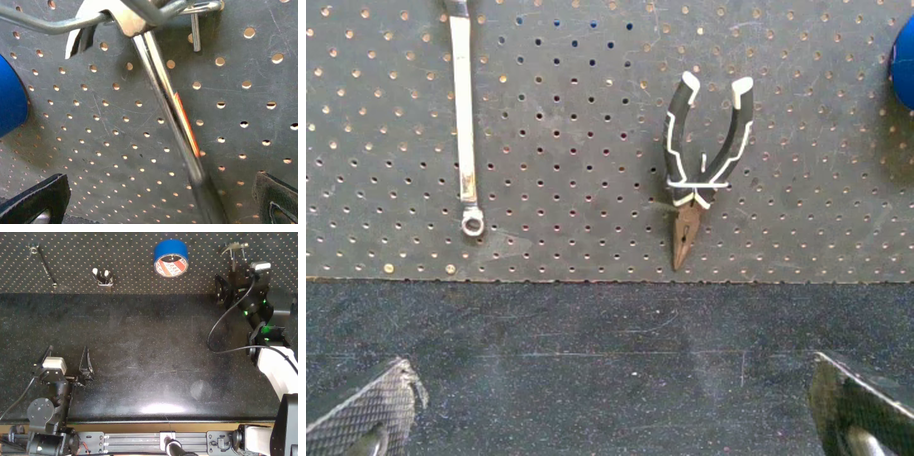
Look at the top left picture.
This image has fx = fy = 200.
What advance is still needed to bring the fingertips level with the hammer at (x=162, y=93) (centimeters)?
3.6

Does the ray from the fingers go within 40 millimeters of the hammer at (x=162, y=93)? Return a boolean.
True

